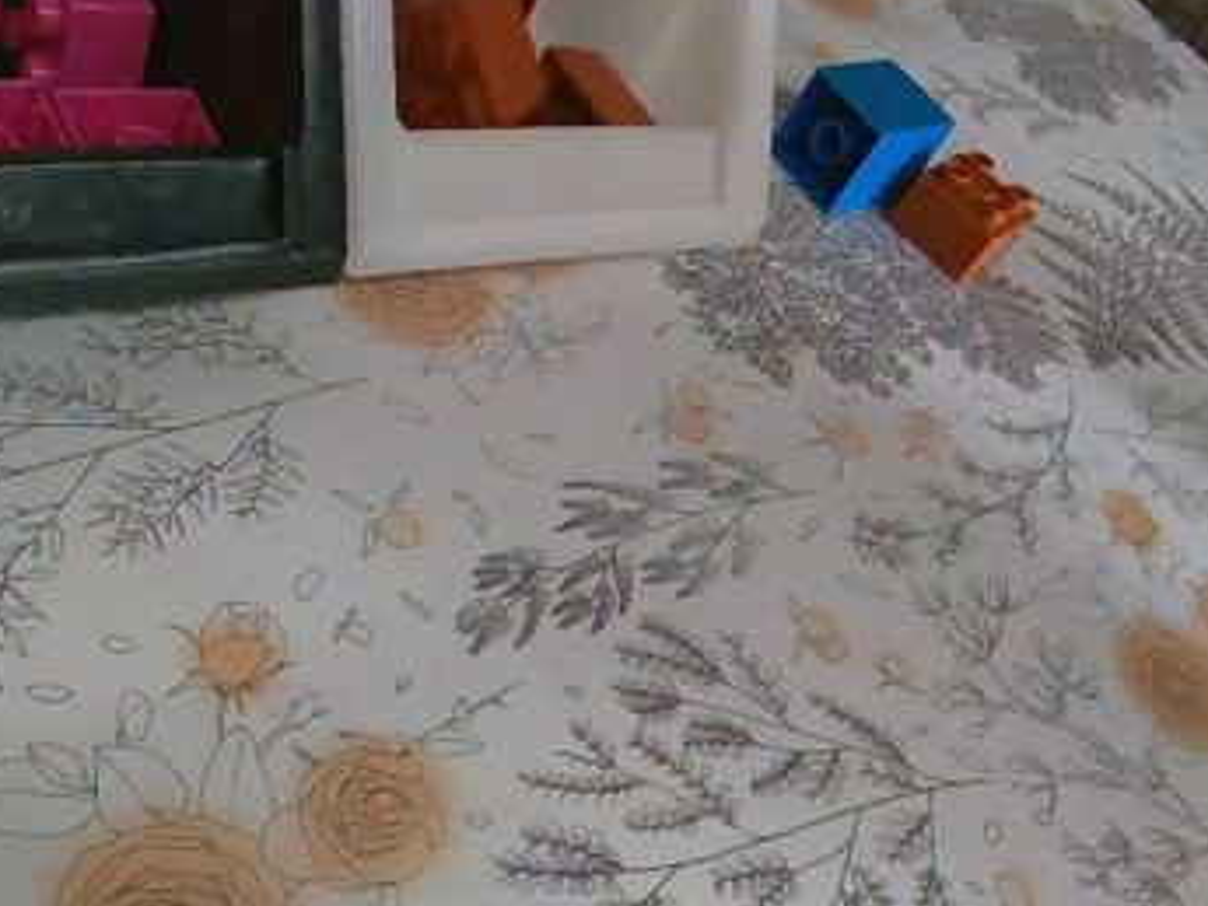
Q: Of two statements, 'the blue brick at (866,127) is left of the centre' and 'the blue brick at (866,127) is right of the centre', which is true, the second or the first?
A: the second
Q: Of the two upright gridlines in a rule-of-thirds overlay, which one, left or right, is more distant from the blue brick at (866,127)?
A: left
